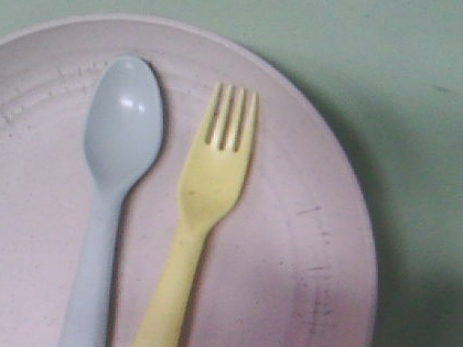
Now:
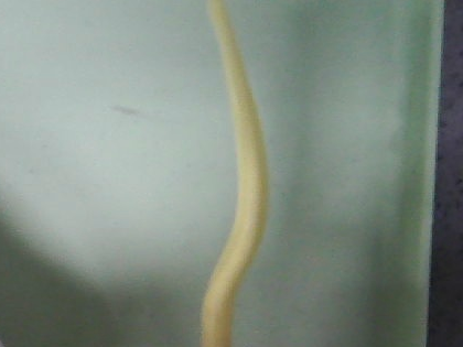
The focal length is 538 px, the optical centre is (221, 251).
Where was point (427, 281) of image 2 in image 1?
out of view
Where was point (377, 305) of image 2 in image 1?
out of view
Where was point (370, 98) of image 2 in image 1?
out of view
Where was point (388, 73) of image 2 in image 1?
out of view
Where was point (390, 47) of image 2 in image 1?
out of view
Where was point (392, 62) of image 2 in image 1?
out of view
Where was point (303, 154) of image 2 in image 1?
out of view
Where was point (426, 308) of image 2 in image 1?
out of view
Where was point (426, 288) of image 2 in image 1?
out of view
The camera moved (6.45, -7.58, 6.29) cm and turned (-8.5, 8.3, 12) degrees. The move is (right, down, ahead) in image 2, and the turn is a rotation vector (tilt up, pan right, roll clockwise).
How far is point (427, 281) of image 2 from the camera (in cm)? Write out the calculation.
Match in image 1: out of view, so can't triangulate
Depth by eye ≈ 15.5 cm
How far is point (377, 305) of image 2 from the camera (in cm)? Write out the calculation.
Match in image 1: out of view, so can't triangulate
Depth by eye ≈ 15.2 cm
